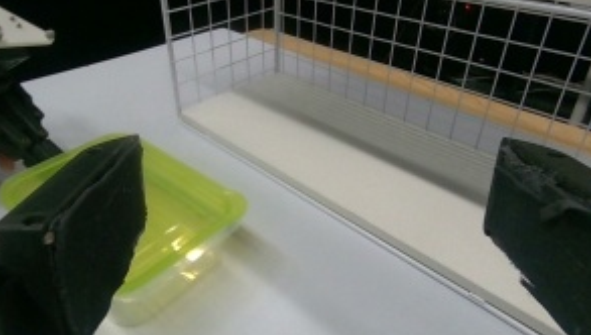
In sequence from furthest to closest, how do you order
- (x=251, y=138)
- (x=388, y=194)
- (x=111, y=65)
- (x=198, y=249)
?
(x=111, y=65) > (x=251, y=138) > (x=388, y=194) > (x=198, y=249)

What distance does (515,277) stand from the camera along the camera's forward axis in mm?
297

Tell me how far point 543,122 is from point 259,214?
34.3 centimetres

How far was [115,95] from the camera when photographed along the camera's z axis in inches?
20.88

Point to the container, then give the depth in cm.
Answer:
(168, 212), 35.1 cm

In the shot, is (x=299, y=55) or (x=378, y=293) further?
(x=299, y=55)

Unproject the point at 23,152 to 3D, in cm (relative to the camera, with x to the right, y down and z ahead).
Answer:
(-21.7, -1.2, 33.5)

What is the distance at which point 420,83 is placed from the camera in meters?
0.567

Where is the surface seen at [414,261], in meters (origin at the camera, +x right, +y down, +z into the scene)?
(0.084, 0.066, 0.321)

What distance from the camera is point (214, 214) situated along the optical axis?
325 millimetres

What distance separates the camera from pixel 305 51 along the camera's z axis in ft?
2.088

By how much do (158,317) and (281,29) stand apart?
1.230ft

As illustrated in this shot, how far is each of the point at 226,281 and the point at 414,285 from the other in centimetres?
12.8

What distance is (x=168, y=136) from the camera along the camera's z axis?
45.6 centimetres

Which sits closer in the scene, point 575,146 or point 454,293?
point 454,293

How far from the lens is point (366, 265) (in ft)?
1.057

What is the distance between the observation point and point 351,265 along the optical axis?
32.2 centimetres

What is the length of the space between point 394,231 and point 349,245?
0.114 ft

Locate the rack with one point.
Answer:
(448, 51)
